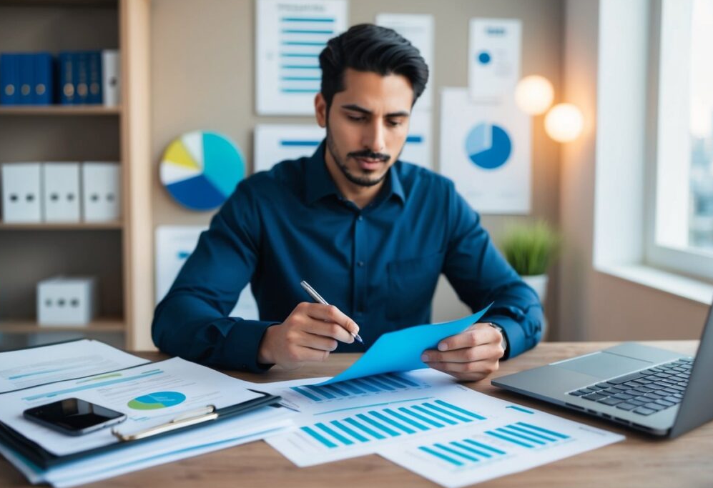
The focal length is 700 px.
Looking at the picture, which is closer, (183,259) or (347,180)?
(347,180)

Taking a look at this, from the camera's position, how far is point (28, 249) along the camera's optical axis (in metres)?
3.29

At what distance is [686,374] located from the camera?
1.12 m

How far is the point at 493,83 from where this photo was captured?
3.35 metres

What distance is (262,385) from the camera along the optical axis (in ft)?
3.52

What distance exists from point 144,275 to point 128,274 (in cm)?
16

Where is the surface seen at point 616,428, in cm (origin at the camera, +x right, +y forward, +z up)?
(34, 91, -24)

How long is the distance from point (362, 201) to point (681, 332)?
121cm

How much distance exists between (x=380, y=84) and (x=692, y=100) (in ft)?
5.44

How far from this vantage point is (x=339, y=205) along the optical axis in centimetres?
180

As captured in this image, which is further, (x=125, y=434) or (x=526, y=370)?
(x=526, y=370)

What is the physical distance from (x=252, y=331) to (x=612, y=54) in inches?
92.7

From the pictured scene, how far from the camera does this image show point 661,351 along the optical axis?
129cm

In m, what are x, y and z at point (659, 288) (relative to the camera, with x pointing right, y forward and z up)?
(1.06, 2.43, -0.15)

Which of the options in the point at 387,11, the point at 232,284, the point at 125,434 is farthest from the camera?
the point at 387,11

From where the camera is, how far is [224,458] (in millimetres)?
803

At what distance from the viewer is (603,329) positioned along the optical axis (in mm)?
2925

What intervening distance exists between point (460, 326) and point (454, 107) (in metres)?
2.39

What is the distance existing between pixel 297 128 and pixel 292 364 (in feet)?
7.49

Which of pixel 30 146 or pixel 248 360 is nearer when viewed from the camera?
pixel 248 360

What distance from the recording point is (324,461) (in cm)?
79

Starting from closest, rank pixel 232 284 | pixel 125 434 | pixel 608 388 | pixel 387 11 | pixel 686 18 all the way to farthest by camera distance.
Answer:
pixel 125 434, pixel 608 388, pixel 232 284, pixel 686 18, pixel 387 11

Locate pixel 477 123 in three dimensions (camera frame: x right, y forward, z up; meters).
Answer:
(0.58, 3.36, 0.58)
